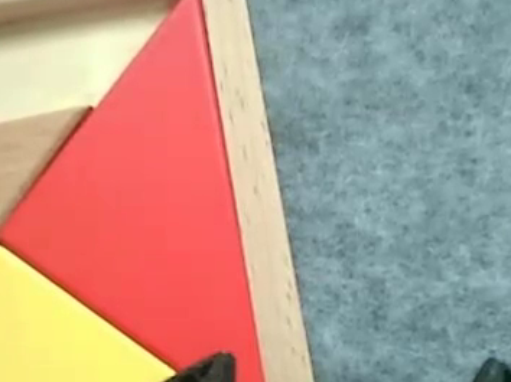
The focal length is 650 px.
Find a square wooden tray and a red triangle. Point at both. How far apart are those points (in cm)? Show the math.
Square wooden tray: at (49, 29), depth ≈ 14.8 cm
Red triangle: at (126, 221), depth ≈ 13.4 cm
Gap across the image ≈ 4.9 cm
Depth gap = 14.8 - 13.4 = 1.4 cm
Straight-line distance = √(gap across the image² + depth gap²) = √(4.9² + 1.4²) = 5.1 cm
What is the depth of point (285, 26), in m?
0.15
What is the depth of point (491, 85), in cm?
14.9
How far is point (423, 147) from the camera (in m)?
0.15
